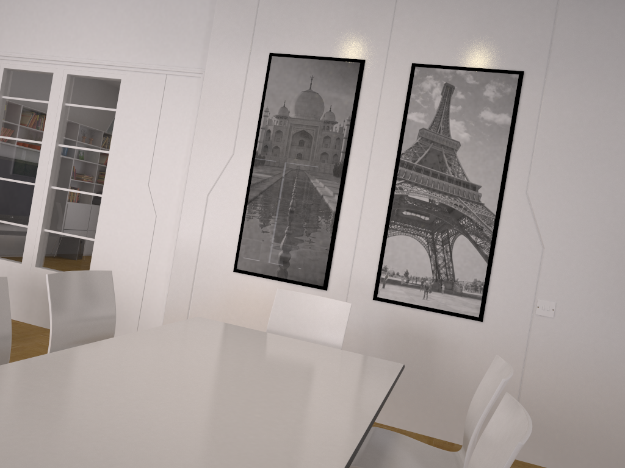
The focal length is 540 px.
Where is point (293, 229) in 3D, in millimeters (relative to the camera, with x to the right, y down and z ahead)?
(-149, 52, 4196)

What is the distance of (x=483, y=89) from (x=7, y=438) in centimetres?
352

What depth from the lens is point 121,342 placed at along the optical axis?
2327mm

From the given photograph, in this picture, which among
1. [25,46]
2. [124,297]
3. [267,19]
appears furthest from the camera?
[25,46]

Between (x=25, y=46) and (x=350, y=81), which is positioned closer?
(x=350, y=81)

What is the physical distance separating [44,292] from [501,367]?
4.30 metres

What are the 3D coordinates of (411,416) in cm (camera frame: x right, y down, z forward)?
(71, 140, 390)

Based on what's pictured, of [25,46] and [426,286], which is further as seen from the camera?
[25,46]

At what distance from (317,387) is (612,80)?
296cm

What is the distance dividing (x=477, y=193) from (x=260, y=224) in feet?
5.42

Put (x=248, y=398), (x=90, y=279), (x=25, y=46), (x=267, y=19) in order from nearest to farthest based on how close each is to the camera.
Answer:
(x=248, y=398) → (x=90, y=279) → (x=267, y=19) → (x=25, y=46)

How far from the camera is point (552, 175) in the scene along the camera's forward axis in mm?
3710

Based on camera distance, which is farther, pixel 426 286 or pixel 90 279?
pixel 426 286

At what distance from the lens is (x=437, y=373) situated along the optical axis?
12.7 feet

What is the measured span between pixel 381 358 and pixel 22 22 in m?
4.63

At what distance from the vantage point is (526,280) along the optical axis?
3723 millimetres

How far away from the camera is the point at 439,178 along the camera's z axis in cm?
390

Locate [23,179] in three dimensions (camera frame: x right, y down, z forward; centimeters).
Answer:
(-279, -42, 522)

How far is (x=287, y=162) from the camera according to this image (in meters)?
4.24

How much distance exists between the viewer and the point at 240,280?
432cm

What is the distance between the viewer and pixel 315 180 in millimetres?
4163

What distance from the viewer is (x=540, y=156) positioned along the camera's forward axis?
373 cm

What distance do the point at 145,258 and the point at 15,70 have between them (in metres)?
2.38
